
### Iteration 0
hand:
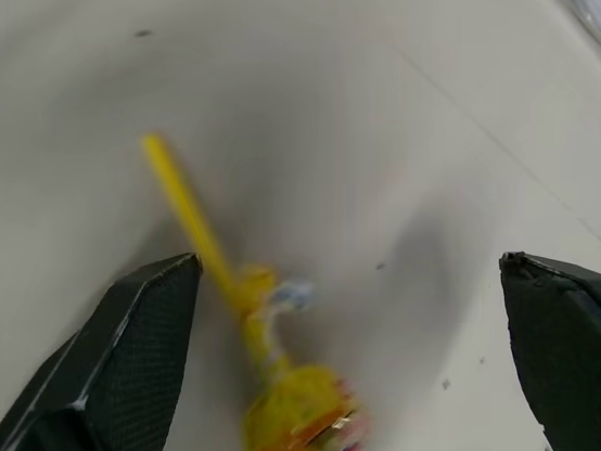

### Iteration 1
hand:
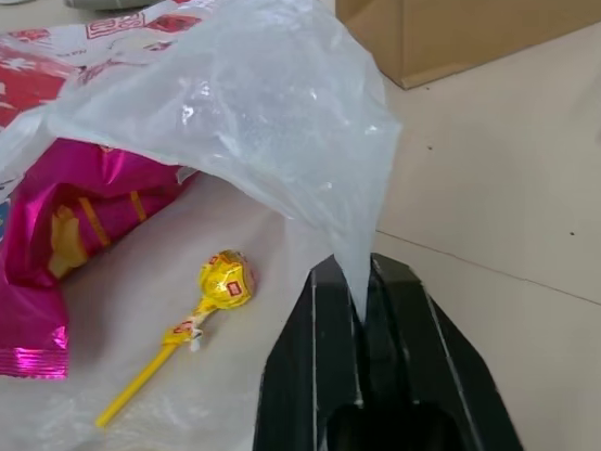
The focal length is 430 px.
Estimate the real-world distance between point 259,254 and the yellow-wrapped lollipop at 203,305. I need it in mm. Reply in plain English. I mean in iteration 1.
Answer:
The segment joining point 259,254 and the yellow-wrapped lollipop at 203,305 has a length of 34 millimetres.
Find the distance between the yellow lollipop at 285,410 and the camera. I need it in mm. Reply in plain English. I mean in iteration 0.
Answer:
Along the camera's viewing axis, the yellow lollipop at 285,410 is 85 millimetres out.
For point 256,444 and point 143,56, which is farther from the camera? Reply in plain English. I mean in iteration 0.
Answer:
Between point 256,444 and point 143,56, the one lying at greater depth is point 143,56.
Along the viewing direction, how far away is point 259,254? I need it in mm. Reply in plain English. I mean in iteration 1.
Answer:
The distance from the camera to point 259,254 comes out to 189 millimetres.
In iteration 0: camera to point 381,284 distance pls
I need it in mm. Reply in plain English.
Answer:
In camera coordinates, point 381,284 has a depth of 114 millimetres.
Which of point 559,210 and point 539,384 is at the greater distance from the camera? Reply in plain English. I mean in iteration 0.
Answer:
From the camera's viewpoint, the farther of point 559,210 and point 539,384 is point 559,210.
